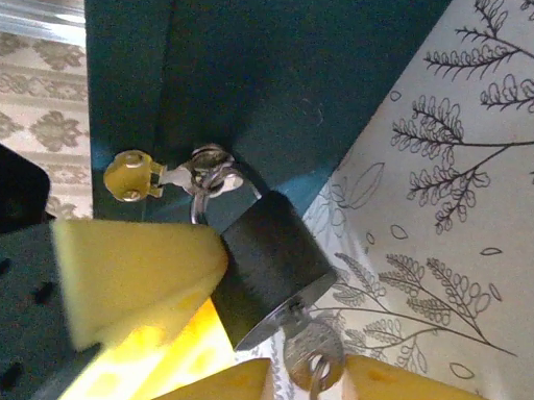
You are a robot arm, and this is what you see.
Q: TCP to the key at (312,352), side/vertical/depth components? Answer in a sentence.
A: Go 0.1 centimetres to the right, 0.1 centimetres up and 0.7 centimetres forward.
Q: Approach-axis distance from fingertips to the padlock at (270,271), please. Tell me briefly.
A: Around 1.4 centimetres to go.
Q: Need the left-right offset of the padlock at (270,271) wrt the fingertips. Answer in a sentence.
A: It comes to 0.9 centimetres to the left.
